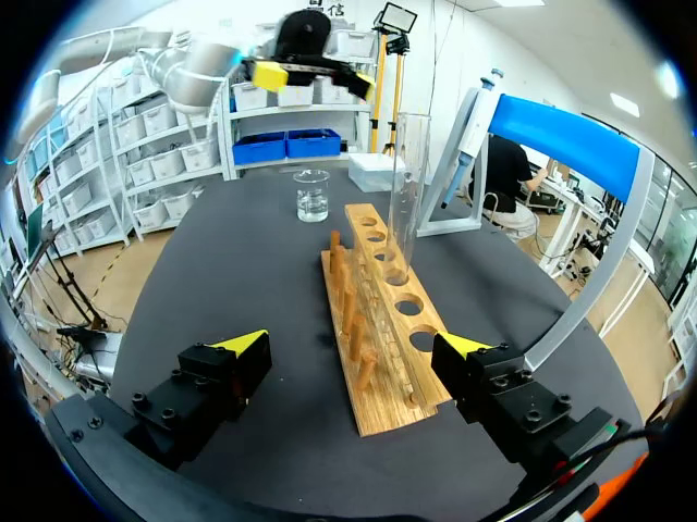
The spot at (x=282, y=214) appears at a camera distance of 43.8 cm.
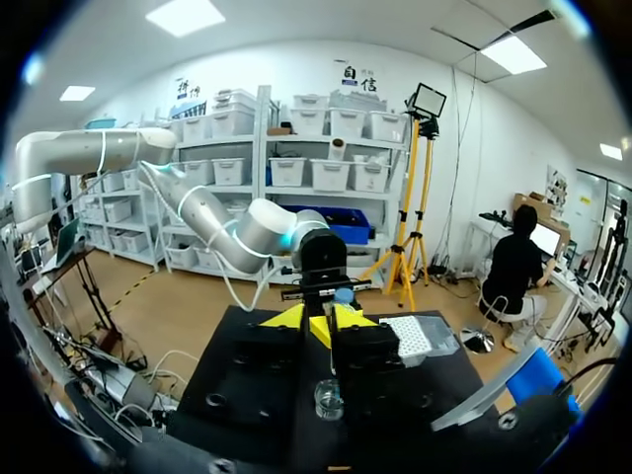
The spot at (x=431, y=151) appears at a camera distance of 153.1 cm.
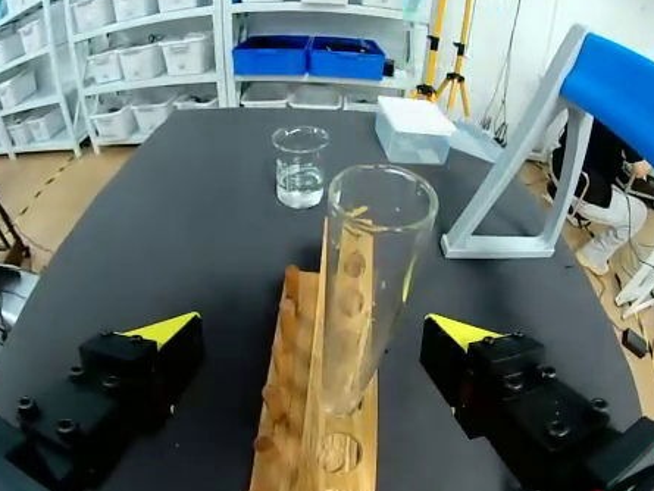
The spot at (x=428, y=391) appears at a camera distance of 22.3 cm.
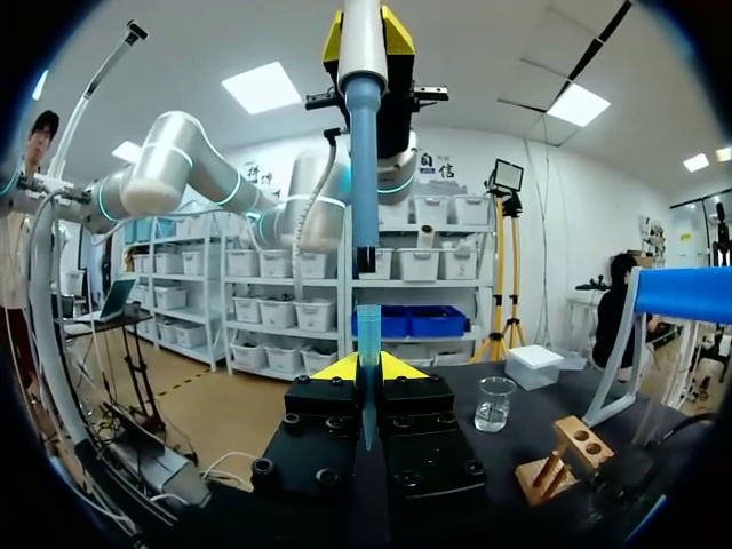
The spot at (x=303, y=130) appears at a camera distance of 240.2 cm.
